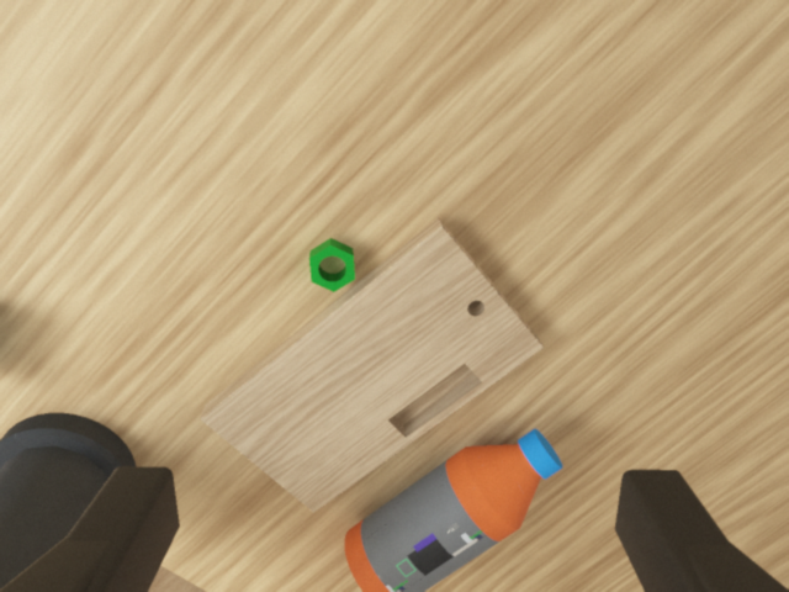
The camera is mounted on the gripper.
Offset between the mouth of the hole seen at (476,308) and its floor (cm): 1.2
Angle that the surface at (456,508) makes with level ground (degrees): 43
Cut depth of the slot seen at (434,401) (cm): 1.5
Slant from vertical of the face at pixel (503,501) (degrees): 56
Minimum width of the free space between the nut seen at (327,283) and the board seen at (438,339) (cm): 0.7
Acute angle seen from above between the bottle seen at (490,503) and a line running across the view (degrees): 40
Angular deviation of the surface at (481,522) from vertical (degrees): 76
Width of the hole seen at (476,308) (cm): 1.1
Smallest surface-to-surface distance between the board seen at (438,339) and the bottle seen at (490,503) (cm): 2.6
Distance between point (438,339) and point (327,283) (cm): 7.7
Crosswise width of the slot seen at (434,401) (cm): 1.9
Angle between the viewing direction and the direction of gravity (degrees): 25
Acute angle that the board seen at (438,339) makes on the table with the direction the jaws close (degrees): 40
